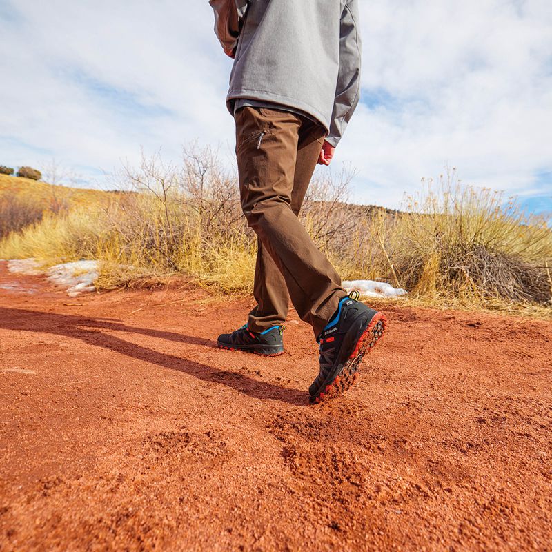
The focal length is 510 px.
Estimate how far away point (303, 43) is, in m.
1.60
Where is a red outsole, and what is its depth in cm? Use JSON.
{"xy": [353, 361], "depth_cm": 144.6}
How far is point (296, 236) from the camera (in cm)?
150.0
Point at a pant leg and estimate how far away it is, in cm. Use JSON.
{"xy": [277, 213], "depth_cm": 152.2}
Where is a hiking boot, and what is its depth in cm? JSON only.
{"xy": [346, 346], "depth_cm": 142.8}
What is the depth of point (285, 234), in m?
1.50
